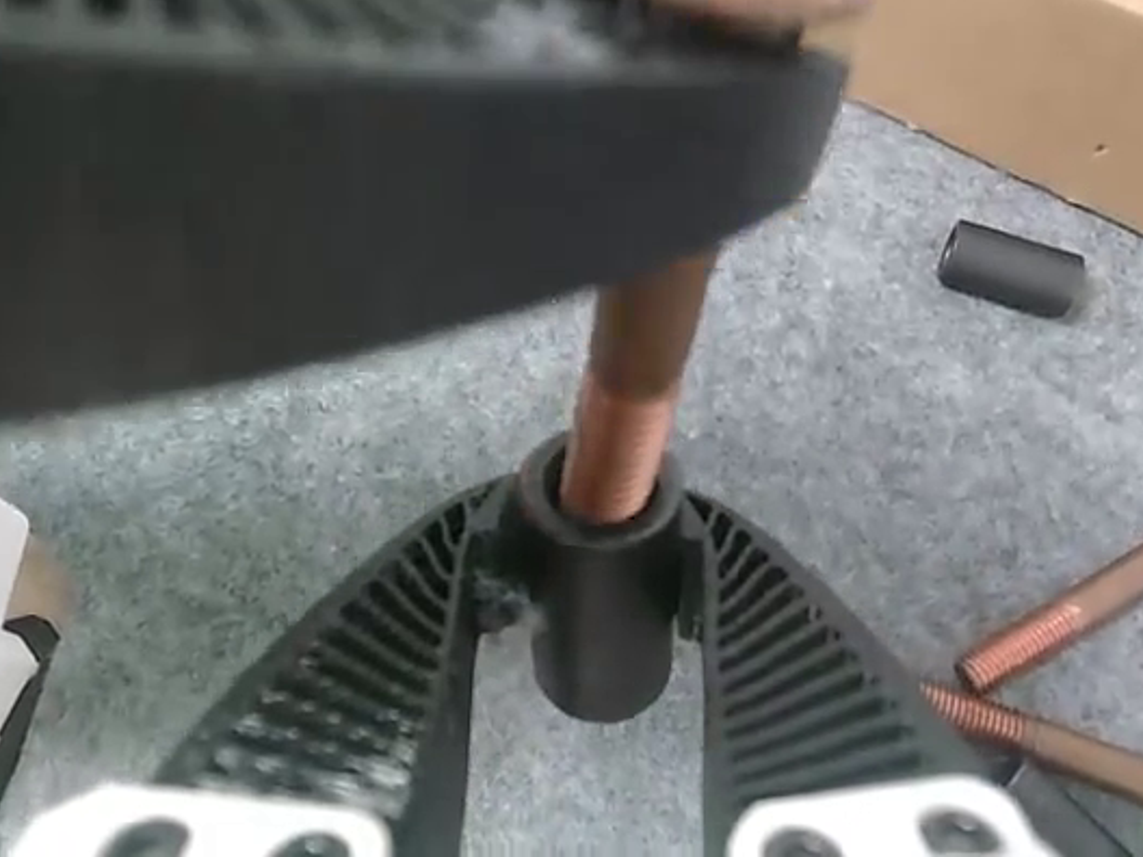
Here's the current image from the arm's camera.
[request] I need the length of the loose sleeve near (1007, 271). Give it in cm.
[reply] 3.7 centimeters
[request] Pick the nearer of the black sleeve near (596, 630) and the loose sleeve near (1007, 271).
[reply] The black sleeve
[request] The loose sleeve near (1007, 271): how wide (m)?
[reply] 0.018 meters
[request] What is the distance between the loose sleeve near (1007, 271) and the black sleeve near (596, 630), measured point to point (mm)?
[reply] 182 millimeters
